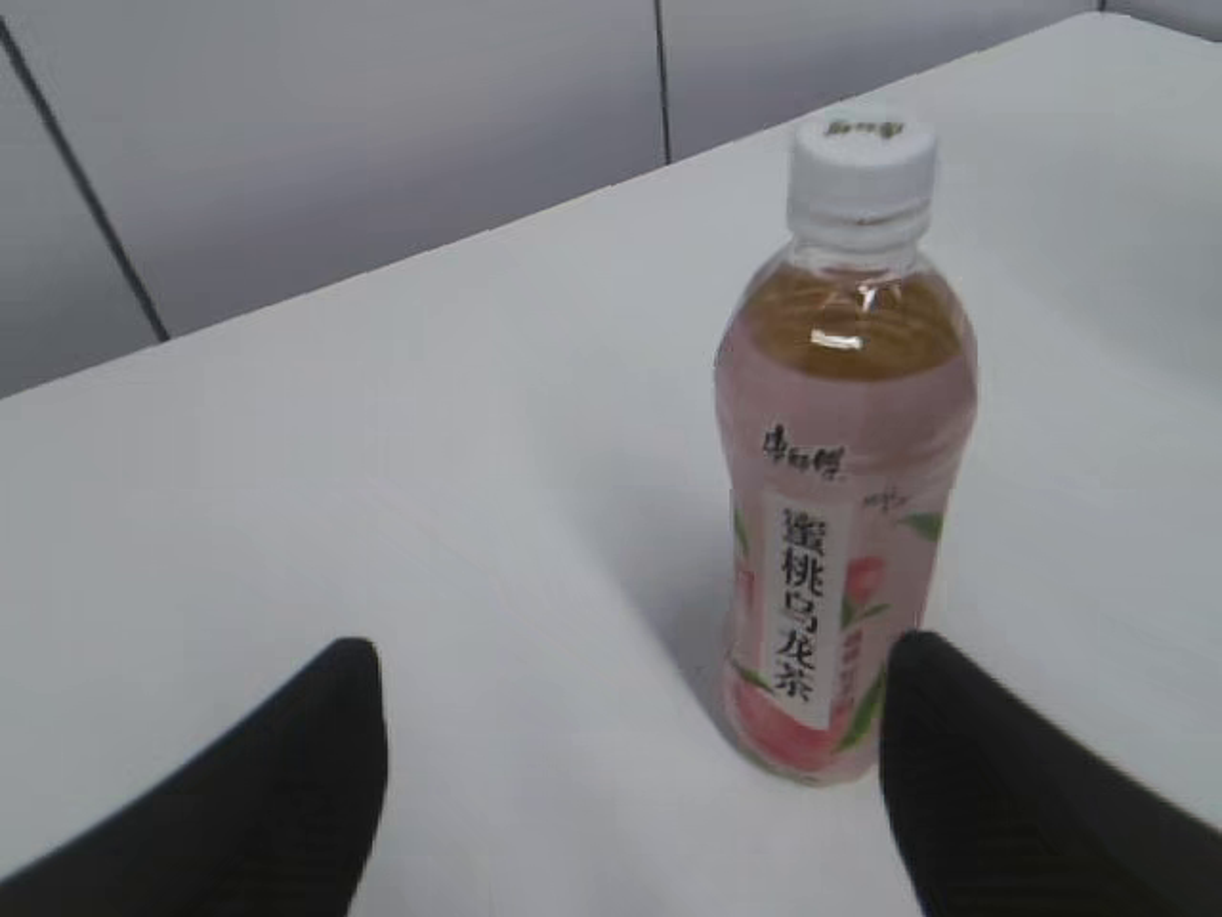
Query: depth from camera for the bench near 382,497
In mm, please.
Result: Roughly 431 mm from the viewpoint.
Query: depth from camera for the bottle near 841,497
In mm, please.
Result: Roughly 220 mm from the viewpoint.
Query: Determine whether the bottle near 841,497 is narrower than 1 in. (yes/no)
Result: No.
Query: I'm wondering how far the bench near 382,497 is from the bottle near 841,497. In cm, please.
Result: Somewhere around 26.4 cm.
